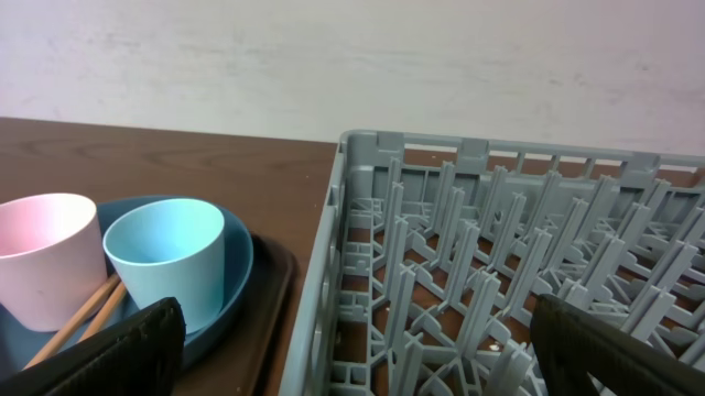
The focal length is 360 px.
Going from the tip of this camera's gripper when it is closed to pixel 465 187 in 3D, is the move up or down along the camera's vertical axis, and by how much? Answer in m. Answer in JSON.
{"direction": "up", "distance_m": 0.045}

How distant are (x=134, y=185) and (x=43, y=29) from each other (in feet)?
1.098

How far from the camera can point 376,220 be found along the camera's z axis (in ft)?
1.325

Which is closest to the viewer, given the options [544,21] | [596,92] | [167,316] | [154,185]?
[167,316]

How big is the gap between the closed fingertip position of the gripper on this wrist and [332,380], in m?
0.171

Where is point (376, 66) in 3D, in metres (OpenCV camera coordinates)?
(0.042, -0.201, 0.552)

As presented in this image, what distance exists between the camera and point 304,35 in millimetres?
536

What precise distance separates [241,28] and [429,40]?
0.281 meters

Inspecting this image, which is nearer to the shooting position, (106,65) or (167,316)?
(167,316)

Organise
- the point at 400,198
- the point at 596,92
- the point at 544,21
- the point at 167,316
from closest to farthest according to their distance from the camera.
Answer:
the point at 167,316 → the point at 400,198 → the point at 544,21 → the point at 596,92

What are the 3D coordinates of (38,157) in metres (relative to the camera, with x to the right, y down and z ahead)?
(-0.450, -0.056, 0.511)

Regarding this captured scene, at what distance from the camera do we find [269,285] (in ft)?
1.045

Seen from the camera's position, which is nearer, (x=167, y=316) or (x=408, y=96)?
(x=167, y=316)

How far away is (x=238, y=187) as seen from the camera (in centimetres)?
47.6

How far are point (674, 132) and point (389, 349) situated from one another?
62.5 centimetres

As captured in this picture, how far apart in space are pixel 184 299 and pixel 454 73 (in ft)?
1.599

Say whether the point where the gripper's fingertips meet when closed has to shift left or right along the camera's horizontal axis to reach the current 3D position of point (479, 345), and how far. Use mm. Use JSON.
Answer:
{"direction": "right", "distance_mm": 100}

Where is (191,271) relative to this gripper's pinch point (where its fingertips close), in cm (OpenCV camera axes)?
(-10.2, 1.4, 13.6)

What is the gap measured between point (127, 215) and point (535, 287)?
0.343m

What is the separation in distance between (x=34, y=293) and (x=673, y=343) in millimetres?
473

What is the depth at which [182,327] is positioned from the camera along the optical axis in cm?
9.6

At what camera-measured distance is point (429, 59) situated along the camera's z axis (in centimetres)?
54.1

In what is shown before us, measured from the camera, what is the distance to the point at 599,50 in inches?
20.43

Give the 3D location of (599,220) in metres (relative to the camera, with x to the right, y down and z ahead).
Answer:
(0.293, 0.028, 0.414)

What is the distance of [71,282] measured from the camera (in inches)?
9.61

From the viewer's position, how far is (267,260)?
346mm

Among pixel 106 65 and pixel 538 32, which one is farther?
pixel 106 65
